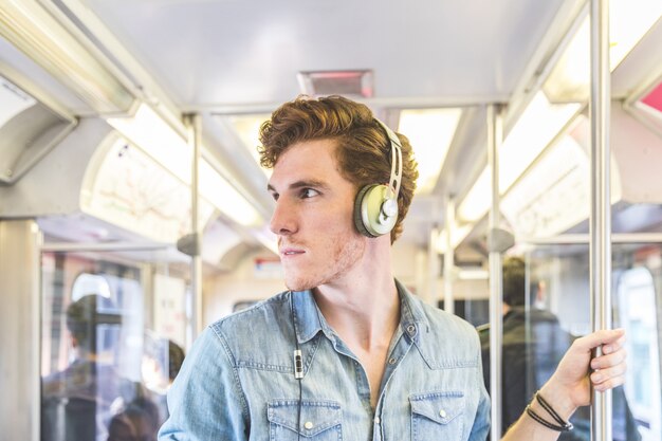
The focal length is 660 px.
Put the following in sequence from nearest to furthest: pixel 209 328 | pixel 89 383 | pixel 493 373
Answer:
pixel 209 328, pixel 493 373, pixel 89 383

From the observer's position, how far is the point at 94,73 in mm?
2436

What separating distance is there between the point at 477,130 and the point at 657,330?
1558mm

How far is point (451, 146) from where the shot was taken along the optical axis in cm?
426

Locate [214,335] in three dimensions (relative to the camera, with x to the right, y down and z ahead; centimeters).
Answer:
(-30, 30, 171)

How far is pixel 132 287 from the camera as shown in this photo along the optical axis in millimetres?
4781

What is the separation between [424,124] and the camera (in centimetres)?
388

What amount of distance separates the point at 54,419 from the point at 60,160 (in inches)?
56.5

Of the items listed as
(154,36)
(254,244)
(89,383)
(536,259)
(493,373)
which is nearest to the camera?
(154,36)

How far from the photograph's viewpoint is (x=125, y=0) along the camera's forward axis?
210 centimetres

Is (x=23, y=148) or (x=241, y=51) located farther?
(x=23, y=148)

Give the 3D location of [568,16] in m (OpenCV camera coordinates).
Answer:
(0.78, -0.67, 2.18)

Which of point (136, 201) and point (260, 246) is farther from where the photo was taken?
point (260, 246)

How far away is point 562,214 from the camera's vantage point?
4637 millimetres

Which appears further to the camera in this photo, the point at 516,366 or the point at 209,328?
the point at 516,366

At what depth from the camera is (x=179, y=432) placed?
164cm

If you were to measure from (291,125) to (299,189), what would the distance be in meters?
0.19

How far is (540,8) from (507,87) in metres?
0.78

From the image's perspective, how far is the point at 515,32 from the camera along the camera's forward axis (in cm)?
237

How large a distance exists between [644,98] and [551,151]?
3.44 feet

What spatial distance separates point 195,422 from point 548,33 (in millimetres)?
1750

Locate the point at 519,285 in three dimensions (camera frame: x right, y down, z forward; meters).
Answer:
(1.28, 0.44, 4.49)

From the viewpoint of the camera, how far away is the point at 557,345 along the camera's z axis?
414cm
